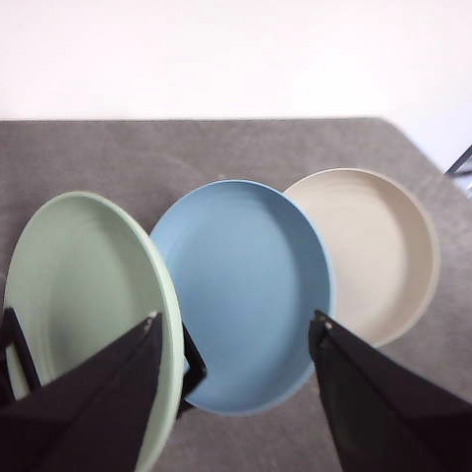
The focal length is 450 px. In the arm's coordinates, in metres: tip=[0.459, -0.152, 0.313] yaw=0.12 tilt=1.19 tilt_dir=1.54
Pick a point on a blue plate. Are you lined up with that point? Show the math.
Blue plate: pixel (245, 289)
Spot straight below the gripper: below the picture
Error right in the picture ≈ 0.077 m
Error up in the picture ≈ 0.177 m
Picture right, in the arm's axes = (cos(yaw), sin(yaw)) = (cos(0.12), sin(0.12)) = (0.993, 0.120)
Picture up, in the arm's axes = (-sin(yaw), cos(yaw)) = (-0.120, 0.993)
Move = error right * picture right + error up * picture up = 0.077 * (0.993, 0.120) + 0.177 * (-0.120, 0.993) = (0.055, 0.185) m
New position = tip + move = (0.459, -0.152) + (0.055, 0.185) = (0.514, 0.033) m
Distance to move = sqrt(0.055^2 + 0.185^2) = 0.193 m
Lined up (within 0.02 m)? 0.193 >= 0.02, so no
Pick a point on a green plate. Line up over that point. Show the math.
Green plate: pixel (88, 295)
Spot straight below the gripper: below the picture
Error right in the picture ≈ -0.050 m
Error up in the picture ≈ 0.132 m
Picture right, in the arm's axes = (cos(yaw), sin(yaw)) = (cos(0.12), sin(0.12)) = (0.993, 0.120)
Picture up, in the arm's axes = (-sin(yaw), cos(yaw)) = (-0.120, 0.993)
Move = error right * picture right + error up * picture up = -0.050 * (0.993, 0.120) + 0.132 * (-0.120, 0.993) = (-0.065, 0.125) m
New position = tip + move = (0.459, -0.152) + (-0.065, 0.125) = (0.394, -0.027) m
Distance to move = sqrt((-0.065)^2 + 0.125^2) = 0.141 m
Lined up already (within 0.02 m)? 0.141 >= 0.02, so no
